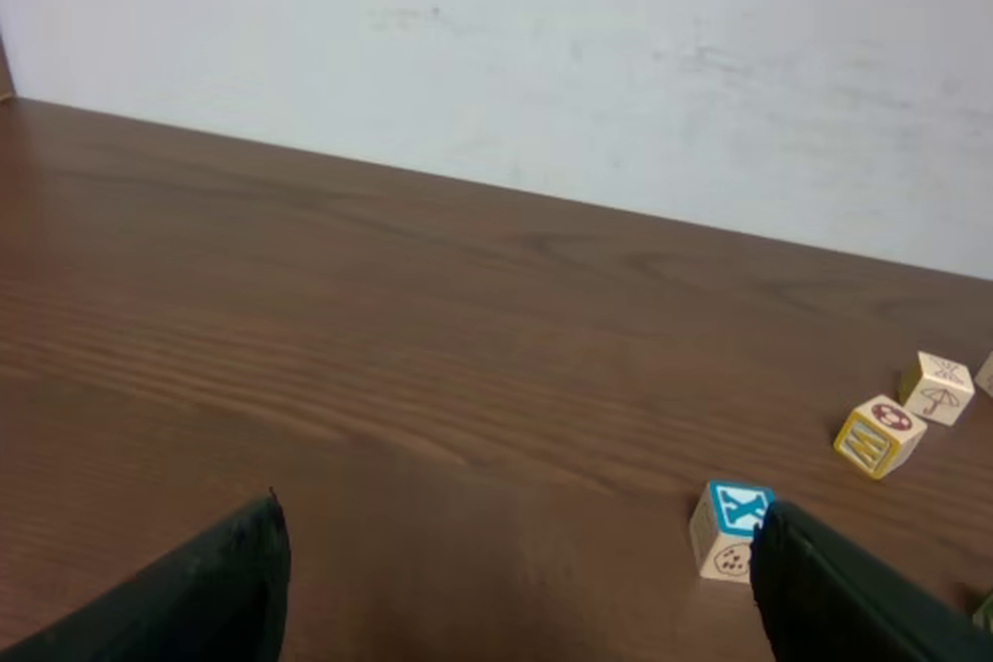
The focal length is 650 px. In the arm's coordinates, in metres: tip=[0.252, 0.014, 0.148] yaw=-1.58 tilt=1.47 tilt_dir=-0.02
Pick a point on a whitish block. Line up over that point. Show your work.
Whitish block: pixel (732, 505)
Spot straight below the gripper: below the image
Gap right in the image ~ 0.114 m
Gap up in the image ~ 0.130 m
Image right, in the arm's axes = (cos(yaw), sin(yaw)) = (cos(-1.58), sin(-1.58)) = (-0.009, -1.000)
Image up, in the arm's axes = (-sin(yaw), cos(yaw)) = (1.000, -0.009)
Move = gap right * image right + gap up * image up = 0.114 * (-0.009, -1.000) + 0.130 * (1.000, -0.009) = (0.129, -0.115) m
Goal = tip + move = (0.252, 0.014) + (0.129, -0.115) = (0.381, -0.101) m
Distance to move = sqrt(0.129**2 + (-0.115)**2) = 0.173 m
Lined up before moving (within 0.02 m)? 0.173 >= 0.02, so no
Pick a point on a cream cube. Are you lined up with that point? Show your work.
Cream cube: pixel (938, 389)
Spot straight below the gripper: below the image
Gap right in the image ~ 0.277 m
Gap up in the image ~ 0.244 m
Image right, in the arm's axes = (cos(yaw), sin(yaw)) = (cos(-1.58), sin(-1.58)) = (-0.009, -1.000)
Image up, in the arm's axes = (-sin(yaw), cos(yaw)) = (1.000, -0.009)
Move = gap right * image right + gap up * image up = 0.277 * (-0.009, -1.000) + 0.244 * (1.000, -0.009) = (0.242, -0.279) m
Goal = tip + move = (0.252, 0.014) + (0.242, -0.279) = (0.494, -0.265) m
Distance to move = sqrt(0.242**2 + (-0.279)**2) = 0.369 m
Lined up (within 0.02 m)? 0.369 >= 0.02, so no
